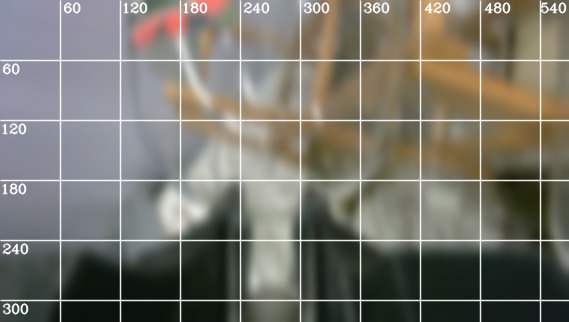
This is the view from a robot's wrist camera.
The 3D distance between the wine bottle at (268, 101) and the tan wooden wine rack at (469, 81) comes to 7.5 cm.
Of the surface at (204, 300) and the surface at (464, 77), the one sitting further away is the surface at (464, 77).
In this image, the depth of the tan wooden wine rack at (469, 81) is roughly 10.6 cm.
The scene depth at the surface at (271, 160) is 9.9 cm.
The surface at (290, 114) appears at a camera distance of 9.5 cm.
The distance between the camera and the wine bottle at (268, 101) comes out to 9.3 cm.
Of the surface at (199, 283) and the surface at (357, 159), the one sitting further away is the surface at (357, 159).
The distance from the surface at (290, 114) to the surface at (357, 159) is 3.0 cm.
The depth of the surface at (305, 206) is 10.5 cm.
